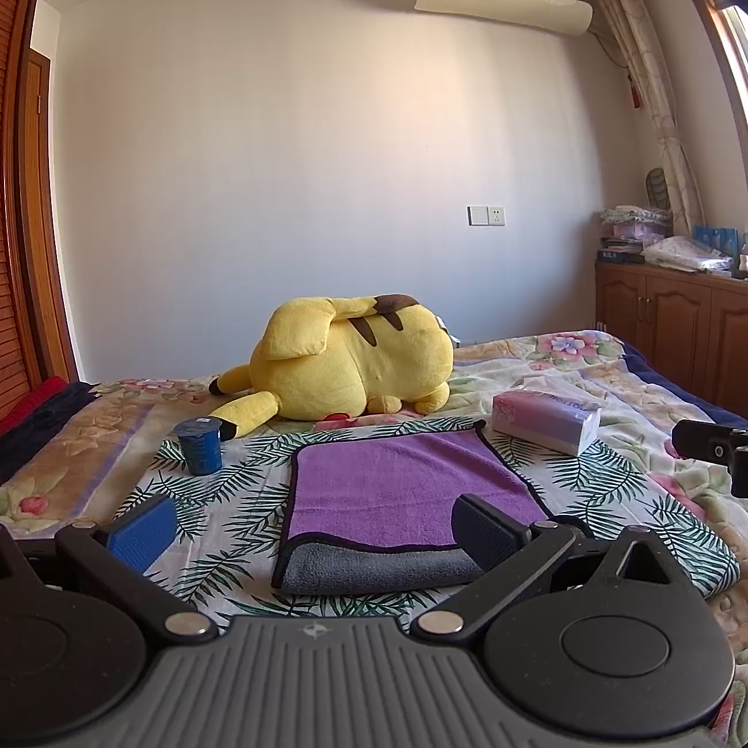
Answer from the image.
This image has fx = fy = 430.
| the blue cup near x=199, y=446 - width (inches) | 2.2 |
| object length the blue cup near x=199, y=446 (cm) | 8.0 |
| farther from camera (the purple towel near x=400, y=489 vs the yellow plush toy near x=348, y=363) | yellow plush toy |
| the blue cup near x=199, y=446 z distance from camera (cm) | 56.2 |
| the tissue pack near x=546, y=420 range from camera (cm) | 54.0 |
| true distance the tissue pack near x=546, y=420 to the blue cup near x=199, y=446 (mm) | 482 |
